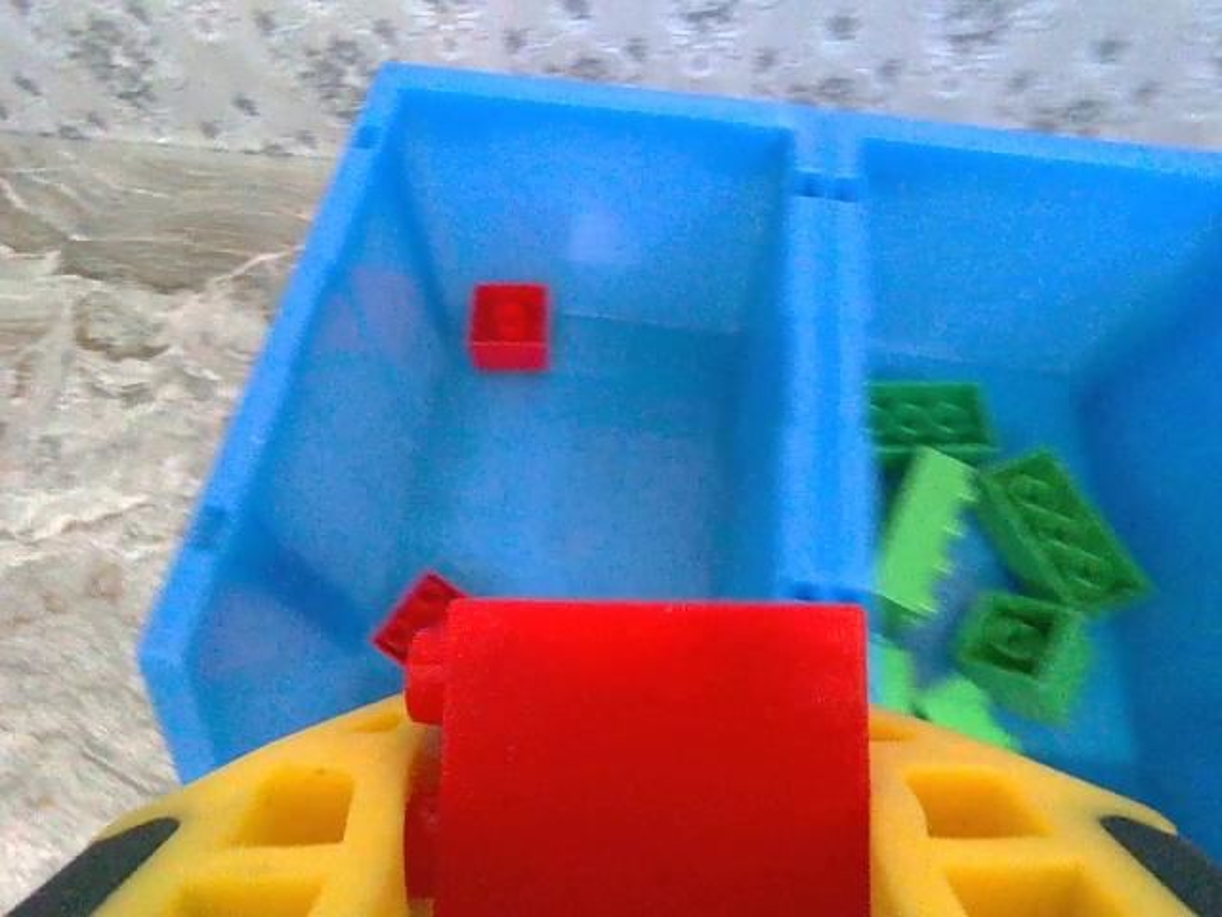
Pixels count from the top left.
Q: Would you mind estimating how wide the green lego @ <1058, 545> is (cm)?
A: Approx. 3.7 centimeters
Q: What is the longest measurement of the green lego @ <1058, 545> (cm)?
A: Approx. 6.3 centimeters
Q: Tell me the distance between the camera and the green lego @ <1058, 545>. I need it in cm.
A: Approx. 27.3 centimeters
